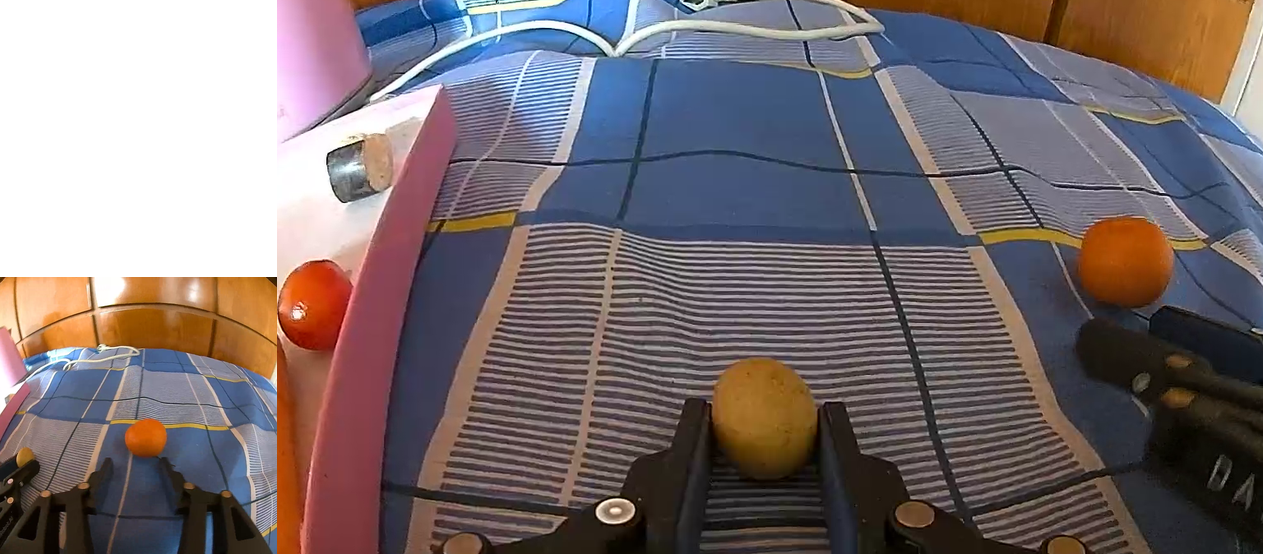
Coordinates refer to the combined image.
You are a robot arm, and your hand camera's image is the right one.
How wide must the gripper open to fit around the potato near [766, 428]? about 0.024 m
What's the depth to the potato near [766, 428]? about 0.105 m
